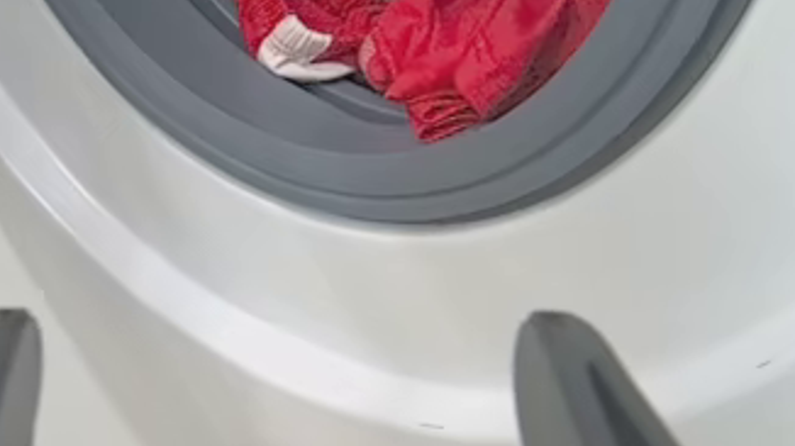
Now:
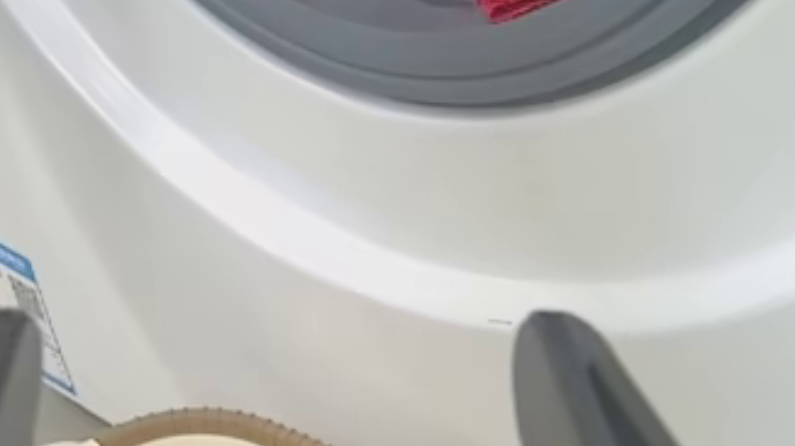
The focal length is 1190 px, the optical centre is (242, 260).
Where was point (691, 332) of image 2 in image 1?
hidden
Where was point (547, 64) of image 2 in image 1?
[473, 185]
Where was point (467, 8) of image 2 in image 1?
[399, 127]
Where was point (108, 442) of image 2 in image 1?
out of view
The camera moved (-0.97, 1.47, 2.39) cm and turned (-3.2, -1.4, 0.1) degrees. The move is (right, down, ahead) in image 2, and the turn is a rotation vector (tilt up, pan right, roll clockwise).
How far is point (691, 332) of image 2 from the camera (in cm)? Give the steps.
Same point in image 1: hidden, so can't triangulate
Depth by eye ≈ 37.1 cm
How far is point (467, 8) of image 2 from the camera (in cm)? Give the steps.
Same point in image 1: (399, 127)
Lens distortion: small
Corrected for the turn = (399, 127) rotated by (3.2, 1.4, -0.1) degrees = (430, 58)
Shift in y = 58 − 8 = 50 px
Pixels from centre = 58 − 260 = -202 px
Depth = (focal length × move down − pixels from centre × move ahead) / shift = (1190 × 1.47 − (-202) × 2.39) / 50 = (1749.3 − (-482.78)) / 50 = 2232.08 / 50 = 44.6 cm
